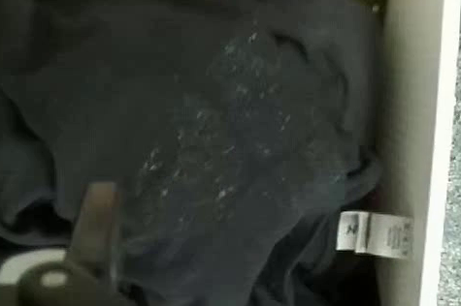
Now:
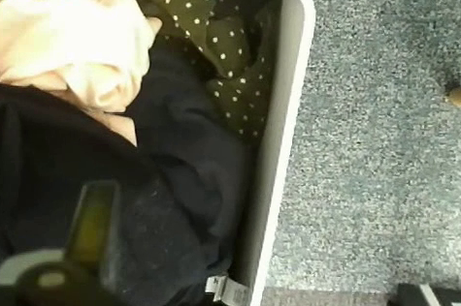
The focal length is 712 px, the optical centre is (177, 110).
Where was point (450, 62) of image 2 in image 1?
out of view
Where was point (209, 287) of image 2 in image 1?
[342, 233]
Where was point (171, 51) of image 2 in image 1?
out of view
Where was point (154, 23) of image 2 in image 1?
out of view
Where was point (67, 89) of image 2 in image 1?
out of view
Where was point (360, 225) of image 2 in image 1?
out of view
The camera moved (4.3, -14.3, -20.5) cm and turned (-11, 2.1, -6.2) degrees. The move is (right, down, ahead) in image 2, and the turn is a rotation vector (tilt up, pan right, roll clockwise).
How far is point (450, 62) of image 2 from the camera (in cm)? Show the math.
In image 1: out of view, so can't triangulate
Depth by eye ≈ 133.2 cm
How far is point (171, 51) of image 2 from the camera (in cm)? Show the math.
In image 1: out of view, so can't triangulate
Depth by eye ≈ 58.0 cm
